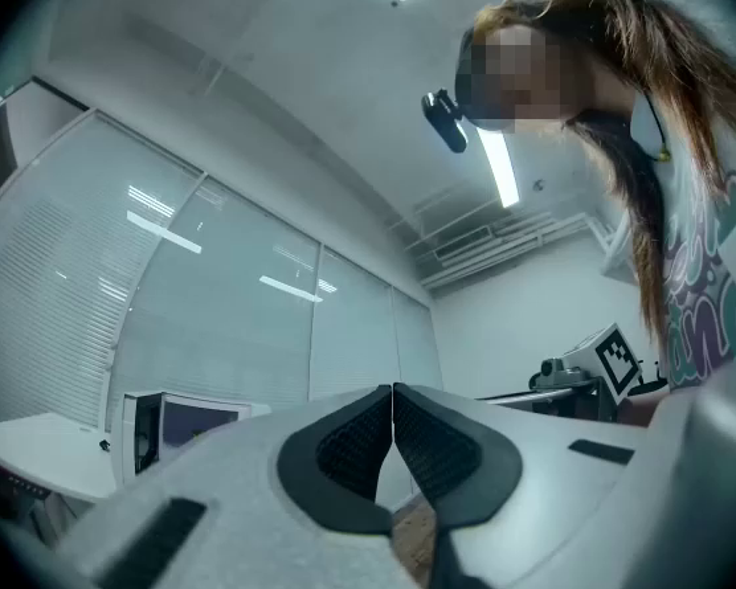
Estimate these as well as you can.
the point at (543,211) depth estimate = 217 centimetres
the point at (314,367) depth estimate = 133 centimetres
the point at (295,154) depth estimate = 184 centimetres
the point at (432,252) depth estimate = 323 centimetres
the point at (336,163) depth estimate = 212 centimetres
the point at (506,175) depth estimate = 150 centimetres
